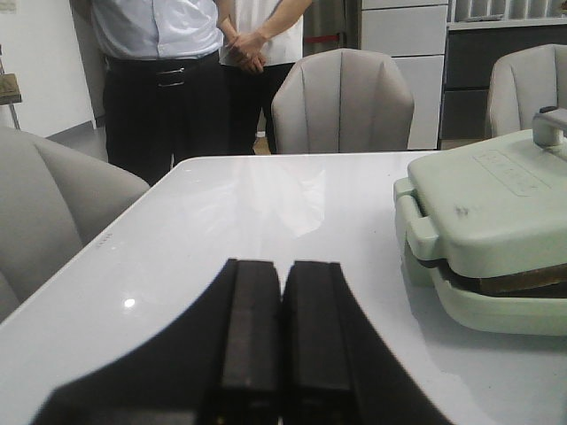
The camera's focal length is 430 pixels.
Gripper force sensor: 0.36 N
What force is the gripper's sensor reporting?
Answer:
0.36 N
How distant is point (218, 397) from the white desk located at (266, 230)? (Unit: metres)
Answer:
0.541
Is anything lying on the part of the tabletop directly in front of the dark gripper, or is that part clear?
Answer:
That part of the tabletop is clear.
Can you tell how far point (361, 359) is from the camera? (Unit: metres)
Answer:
0.078
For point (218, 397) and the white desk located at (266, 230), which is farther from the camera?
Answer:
white desk located at (266, 230)
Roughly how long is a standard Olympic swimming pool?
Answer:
An Olympic swimming pool is 50 metres long.
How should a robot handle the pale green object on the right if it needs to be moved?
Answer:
Hold it firmly from both sides and keep it level so it doesn't tip or drop.
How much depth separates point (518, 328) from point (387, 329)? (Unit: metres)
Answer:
0.058
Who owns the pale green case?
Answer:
Can't tell from the photo.
